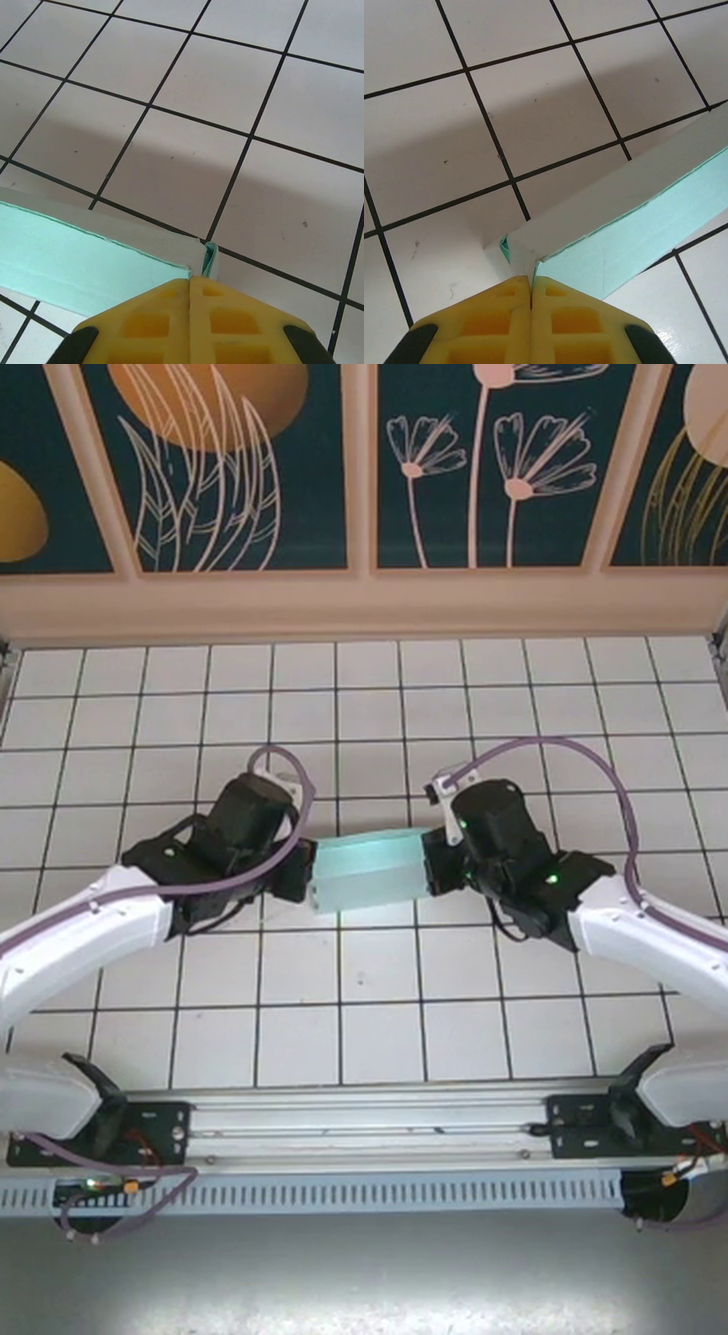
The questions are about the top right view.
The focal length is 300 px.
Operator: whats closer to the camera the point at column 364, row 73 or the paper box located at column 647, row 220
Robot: The paper box located at column 647, row 220 is in front.
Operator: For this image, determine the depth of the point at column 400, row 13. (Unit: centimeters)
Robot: 23.9 cm.
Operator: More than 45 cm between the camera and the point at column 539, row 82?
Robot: Nope.
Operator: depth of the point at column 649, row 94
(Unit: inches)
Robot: The camera is 11.0 in from the point at column 649, row 94.
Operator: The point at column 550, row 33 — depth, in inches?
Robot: 10.6 in or so.
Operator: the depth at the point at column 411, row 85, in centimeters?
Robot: Somewhere near 22.7 cm.
